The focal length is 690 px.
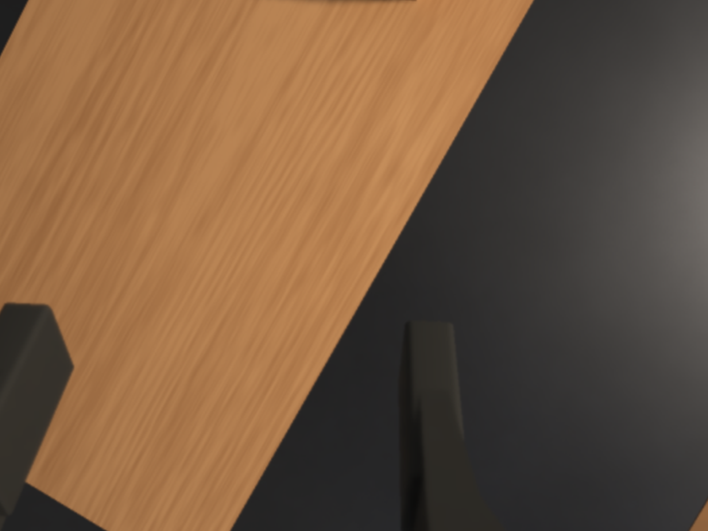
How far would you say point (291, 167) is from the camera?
362mm

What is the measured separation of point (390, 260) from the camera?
36.1 centimetres

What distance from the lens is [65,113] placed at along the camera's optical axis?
37.2 cm

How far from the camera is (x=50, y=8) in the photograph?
370mm

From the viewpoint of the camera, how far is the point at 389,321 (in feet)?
1.188

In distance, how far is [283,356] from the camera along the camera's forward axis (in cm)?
36.7

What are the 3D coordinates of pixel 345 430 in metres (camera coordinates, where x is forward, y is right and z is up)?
(0.367, -0.004, -0.088)

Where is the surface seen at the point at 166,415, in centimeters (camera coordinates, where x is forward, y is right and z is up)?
(37.4, -10.2, -8.2)

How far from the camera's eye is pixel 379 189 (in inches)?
14.12

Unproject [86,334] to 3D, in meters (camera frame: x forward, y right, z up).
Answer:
(0.376, -0.145, -0.038)

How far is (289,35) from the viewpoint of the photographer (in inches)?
14.15

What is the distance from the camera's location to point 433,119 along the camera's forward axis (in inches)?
13.97
